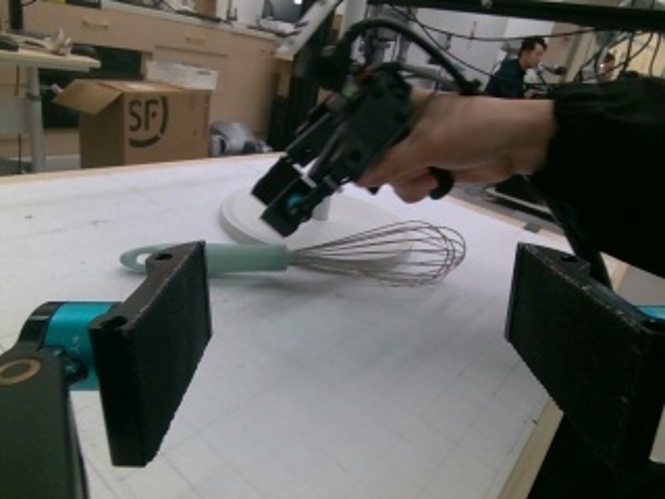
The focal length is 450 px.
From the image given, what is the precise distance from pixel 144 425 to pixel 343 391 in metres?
0.209

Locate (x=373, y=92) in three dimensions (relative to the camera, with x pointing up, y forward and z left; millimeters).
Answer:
(100, 288, -26)

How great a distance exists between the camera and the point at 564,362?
87mm

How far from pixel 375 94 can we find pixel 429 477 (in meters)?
0.222

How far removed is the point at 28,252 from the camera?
1.116 feet

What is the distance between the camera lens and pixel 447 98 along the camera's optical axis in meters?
0.304

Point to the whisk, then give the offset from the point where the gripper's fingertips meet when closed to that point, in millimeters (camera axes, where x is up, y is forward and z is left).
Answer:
(375, 252), offset (5, 323, -35)

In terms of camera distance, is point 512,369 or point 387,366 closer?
point 387,366

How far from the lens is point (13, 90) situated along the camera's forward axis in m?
2.024

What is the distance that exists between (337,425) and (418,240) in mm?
311

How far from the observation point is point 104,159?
185.7 centimetres

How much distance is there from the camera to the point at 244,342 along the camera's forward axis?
11.48 inches

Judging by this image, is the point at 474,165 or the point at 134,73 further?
the point at 134,73

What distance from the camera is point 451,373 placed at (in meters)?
0.304

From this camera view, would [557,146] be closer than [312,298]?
Yes

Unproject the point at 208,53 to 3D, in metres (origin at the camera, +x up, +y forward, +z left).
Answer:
(1.290, 2.924, 0.812)

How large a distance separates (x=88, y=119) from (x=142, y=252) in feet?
5.865

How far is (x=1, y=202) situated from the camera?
41.0 cm
